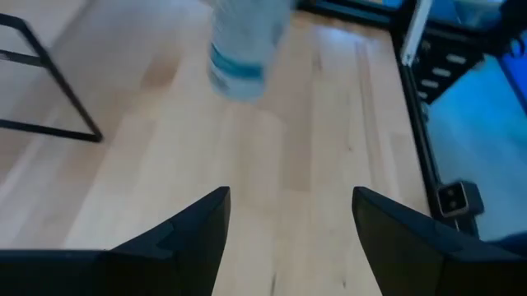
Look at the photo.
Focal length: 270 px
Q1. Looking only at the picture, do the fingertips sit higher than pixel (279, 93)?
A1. No.

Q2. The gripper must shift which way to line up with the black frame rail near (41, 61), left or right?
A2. Left.

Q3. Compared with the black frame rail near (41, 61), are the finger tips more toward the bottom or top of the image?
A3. Bottom.

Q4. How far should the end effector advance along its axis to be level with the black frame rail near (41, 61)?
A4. 15.2 cm.

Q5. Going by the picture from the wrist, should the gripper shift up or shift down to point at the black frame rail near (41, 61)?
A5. Up.

